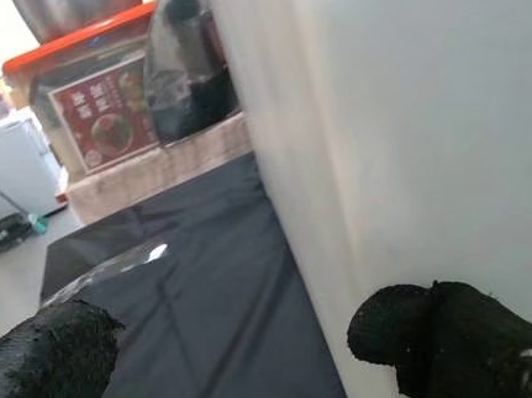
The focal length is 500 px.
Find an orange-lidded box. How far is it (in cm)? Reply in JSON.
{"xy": [93, 97], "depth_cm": 102.7}
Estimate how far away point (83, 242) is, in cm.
70.3
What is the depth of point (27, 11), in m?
1.035
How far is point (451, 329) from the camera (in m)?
0.080
